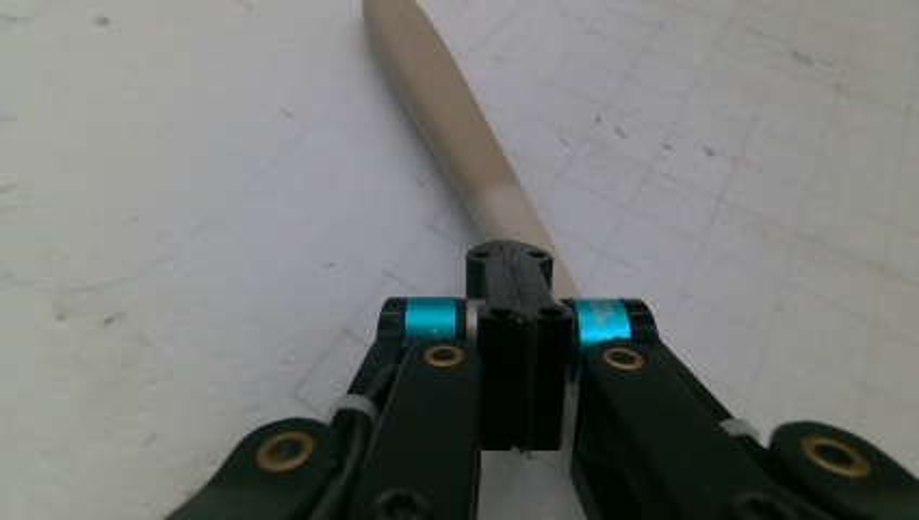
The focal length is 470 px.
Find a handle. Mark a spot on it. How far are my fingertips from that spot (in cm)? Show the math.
Where the fingertips would meet: at (499, 290), depth ≈ 11.4 cm
Handle: at (456, 131), depth ≈ 14.4 cm
Ahead = object depth − fingertip depth = 14.4 − 11.4 = 3.0 cm
Right of the fingertips ≈ -1.1 cm
Down from the fingertips ≈ -4.7 cm
Straight-line distance = √(ahead² + right² + down²) = √(3.0² + (-1.1)² + (-4.7)²) = 5.7 cm
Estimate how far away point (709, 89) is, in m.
0.18
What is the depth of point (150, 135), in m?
0.16
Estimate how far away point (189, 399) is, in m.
0.11
